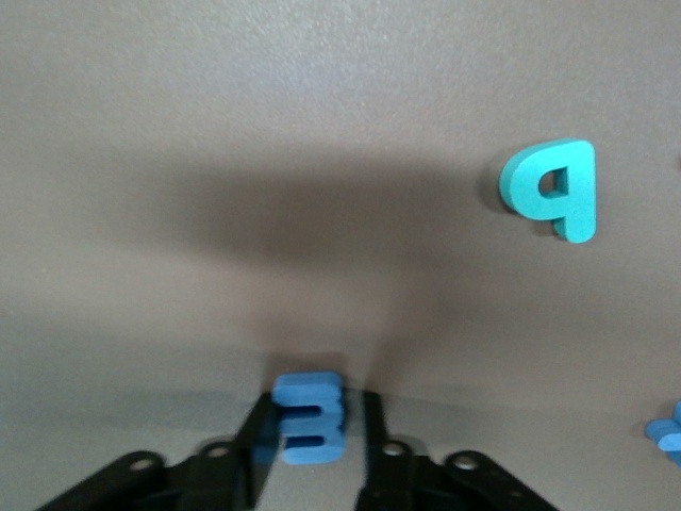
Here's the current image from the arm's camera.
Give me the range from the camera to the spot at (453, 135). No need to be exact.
12cm

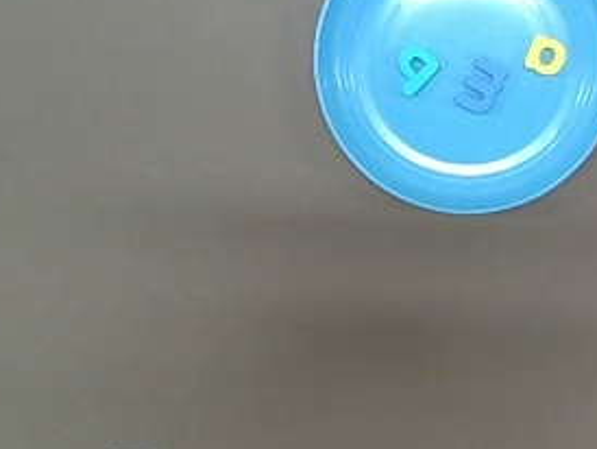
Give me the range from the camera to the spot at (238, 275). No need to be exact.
61cm

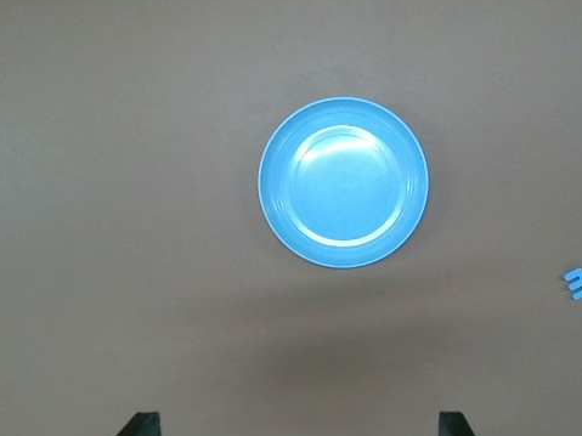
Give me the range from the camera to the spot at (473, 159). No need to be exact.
55cm

